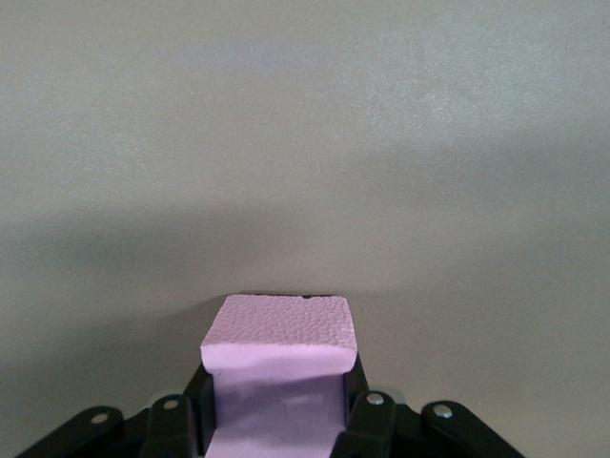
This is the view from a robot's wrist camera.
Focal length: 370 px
depth from camera for the spot at <80, 95>
(Unit: cm) -> 17.5 centimeters
Estimate, in the real 3D scene, the distance from the pale pink foam cube at <279, 336> to the spot at <467, 243>. (Unit: cm) -> 11.5 centimeters
Nearer to camera: the pale pink foam cube at <279, 336>, or the spot at <467, 243>? -> the pale pink foam cube at <279, 336>
what is distance of the spot at <478, 367> to the camera
(Unit: cm) -> 20.8 centimeters
Check: the spot at <451, 279> nearer than 16 centimeters to camera? Yes or no? -> no
How far does the spot at <433, 139> lie from the point of view of this shot (cm)? -> 18.4 centimeters
the depth at the spot at <34, 322> (cm)? -> 19.4 centimeters
Compute the depth of the spot at <119, 365> in camera coordinates. (Unit: cm) -> 20.0 centimeters
